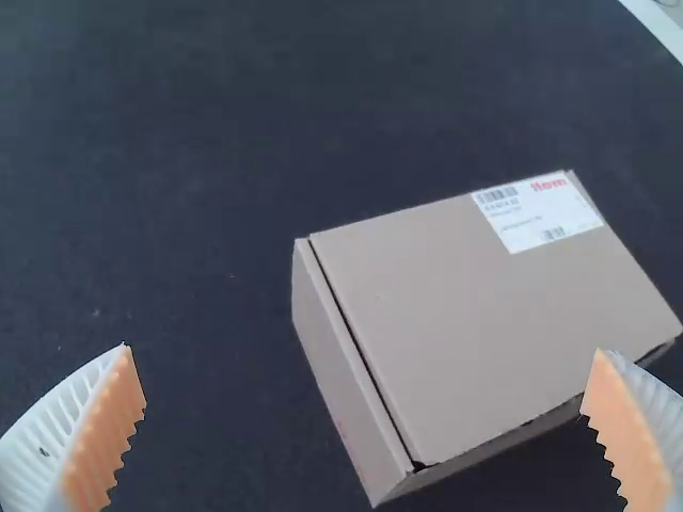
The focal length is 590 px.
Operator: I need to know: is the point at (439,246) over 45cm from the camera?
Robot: Nope.
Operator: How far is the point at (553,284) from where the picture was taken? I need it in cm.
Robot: 28.5cm.
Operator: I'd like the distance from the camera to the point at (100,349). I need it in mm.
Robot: 328mm.
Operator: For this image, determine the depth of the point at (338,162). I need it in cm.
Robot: 43.3cm.
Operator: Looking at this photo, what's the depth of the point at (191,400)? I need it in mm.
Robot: 322mm.
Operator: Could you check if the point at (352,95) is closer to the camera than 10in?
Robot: Nope.
